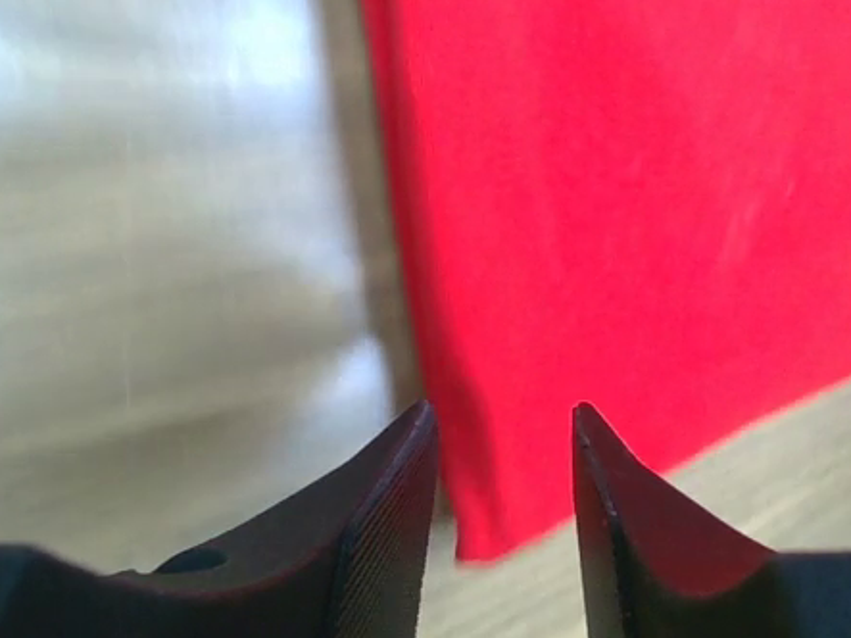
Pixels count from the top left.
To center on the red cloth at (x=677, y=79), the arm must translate right.
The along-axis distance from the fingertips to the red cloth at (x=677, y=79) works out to 4.2 in.
